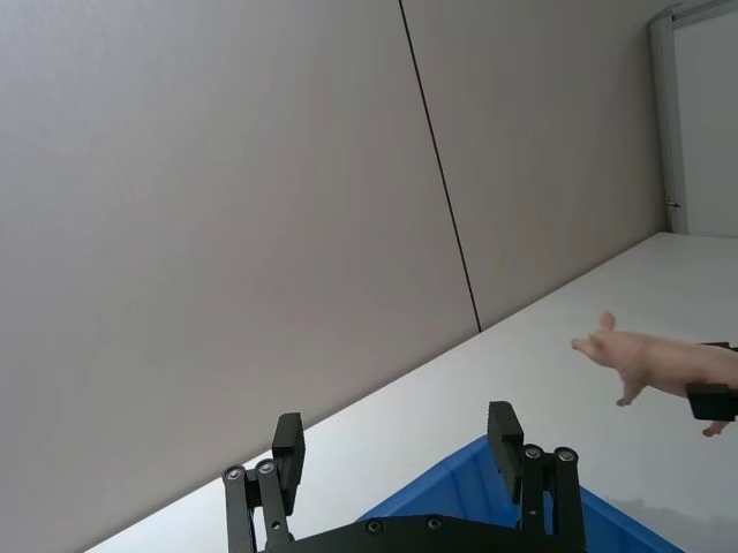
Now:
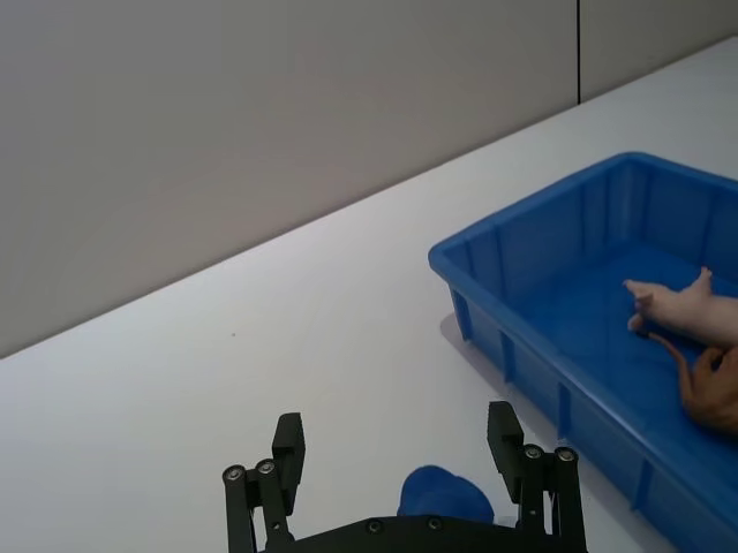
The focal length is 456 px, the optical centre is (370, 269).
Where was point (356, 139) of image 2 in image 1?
[271, 392]
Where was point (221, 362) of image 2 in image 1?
out of view
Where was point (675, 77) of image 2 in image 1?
[558, 302]
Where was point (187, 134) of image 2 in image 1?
[99, 412]
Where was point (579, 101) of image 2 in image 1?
[480, 329]
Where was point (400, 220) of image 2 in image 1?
[311, 477]
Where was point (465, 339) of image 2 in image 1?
out of view
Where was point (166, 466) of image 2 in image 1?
out of view
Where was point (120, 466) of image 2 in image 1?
out of view
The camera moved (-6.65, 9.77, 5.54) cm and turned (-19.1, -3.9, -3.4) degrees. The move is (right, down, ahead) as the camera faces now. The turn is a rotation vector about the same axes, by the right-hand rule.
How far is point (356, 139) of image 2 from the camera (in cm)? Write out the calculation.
Same point in image 1: (271, 392)
Lens distortion: small
Without the rotation = (271, 392) rotated by (19.1, 3.9, 3.4) degrees = (303, 232)
Shift in y = 232 − 139 = 93 px
Pixels from centre = 232 − 269 = -37 px
Depth = (focal length × move down − pixels from centre × move ahead) / shift = (456 × 9.77 − (-37) × 5.54) / 93 = (4455.12 − (-204.98)) / 93 = 4660.1 / 93 = 50.1 cm
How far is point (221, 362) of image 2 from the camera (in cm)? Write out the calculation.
Same point in image 1: out of view, so can't triangulate
Estimated depth ≈ 34.9 cm
